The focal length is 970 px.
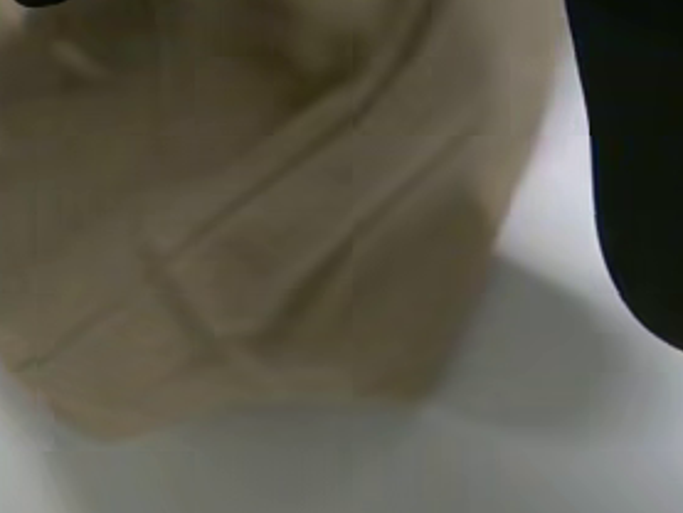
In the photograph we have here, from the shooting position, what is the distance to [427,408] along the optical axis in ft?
0.523

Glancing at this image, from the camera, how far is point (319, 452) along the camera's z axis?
0.523 feet

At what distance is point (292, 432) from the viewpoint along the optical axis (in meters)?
0.162

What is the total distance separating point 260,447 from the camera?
0.530 feet
